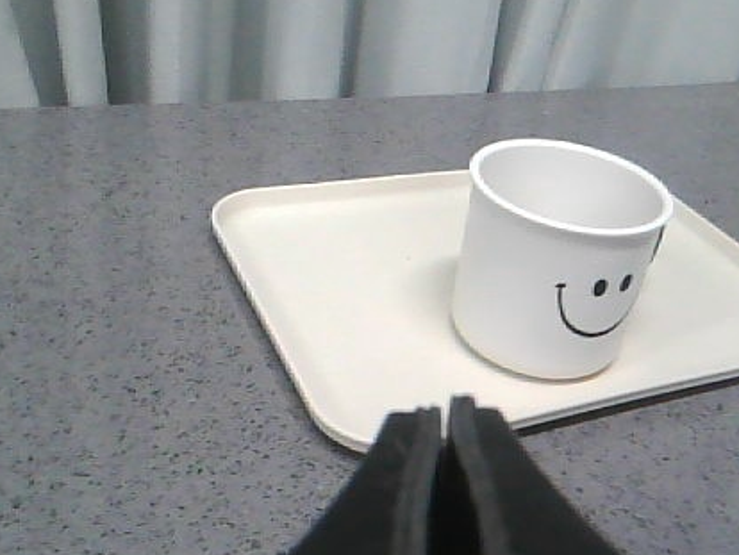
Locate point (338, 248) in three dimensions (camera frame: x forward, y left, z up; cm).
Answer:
(48.6, 1.7, 1.6)

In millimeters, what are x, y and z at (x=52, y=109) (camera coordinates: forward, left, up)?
(594, 206, 110)

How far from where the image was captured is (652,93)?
78.3 cm

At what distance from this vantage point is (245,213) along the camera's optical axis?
503mm

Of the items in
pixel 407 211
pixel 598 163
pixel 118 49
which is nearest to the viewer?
pixel 598 163

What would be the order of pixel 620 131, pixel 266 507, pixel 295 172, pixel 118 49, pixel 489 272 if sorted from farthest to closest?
pixel 620 131
pixel 118 49
pixel 295 172
pixel 489 272
pixel 266 507

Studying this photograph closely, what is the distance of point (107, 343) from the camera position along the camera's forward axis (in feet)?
1.310

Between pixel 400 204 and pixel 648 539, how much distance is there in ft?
0.872

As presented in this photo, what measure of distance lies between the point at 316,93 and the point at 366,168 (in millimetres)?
126

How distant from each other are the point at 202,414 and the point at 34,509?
7.2 cm

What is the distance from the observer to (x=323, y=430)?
354mm

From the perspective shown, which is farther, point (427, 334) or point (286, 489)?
point (427, 334)

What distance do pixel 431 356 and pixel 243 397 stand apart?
9.0 centimetres

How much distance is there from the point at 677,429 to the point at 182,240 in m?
0.270

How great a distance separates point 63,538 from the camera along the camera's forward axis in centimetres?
31.1

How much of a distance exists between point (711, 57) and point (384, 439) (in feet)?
2.724

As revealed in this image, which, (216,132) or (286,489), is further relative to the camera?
(216,132)

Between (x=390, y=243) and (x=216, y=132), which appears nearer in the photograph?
(x=390, y=243)

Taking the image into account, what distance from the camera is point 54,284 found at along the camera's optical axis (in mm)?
432

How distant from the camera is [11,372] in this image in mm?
377

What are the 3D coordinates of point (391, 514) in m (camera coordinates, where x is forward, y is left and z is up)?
(0.089, -0.002, -0.024)

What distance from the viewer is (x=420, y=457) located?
0.341 ft

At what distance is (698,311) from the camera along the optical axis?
476 mm
